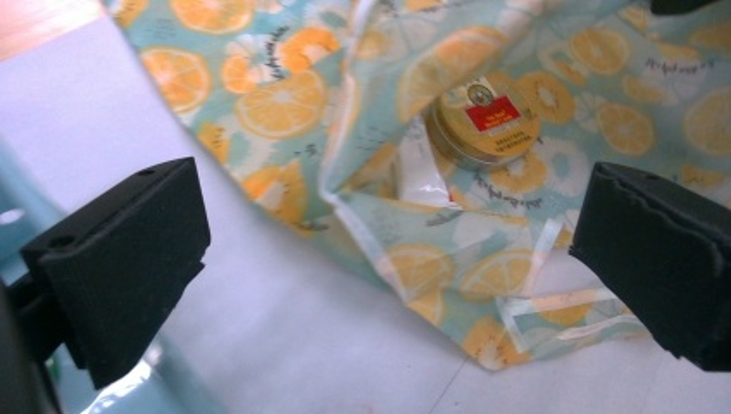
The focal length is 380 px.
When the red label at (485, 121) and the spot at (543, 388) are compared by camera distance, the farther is the red label at (485, 121).
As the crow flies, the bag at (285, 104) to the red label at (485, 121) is 12.2 cm.
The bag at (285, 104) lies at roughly 20.9 cm from the camera.
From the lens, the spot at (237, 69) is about 23.6 cm away.
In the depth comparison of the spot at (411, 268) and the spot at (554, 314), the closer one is the spot at (411, 268).
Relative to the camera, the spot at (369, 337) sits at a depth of 19.2 cm.
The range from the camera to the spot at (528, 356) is 20.1 cm.
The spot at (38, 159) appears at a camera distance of 19.3 cm.
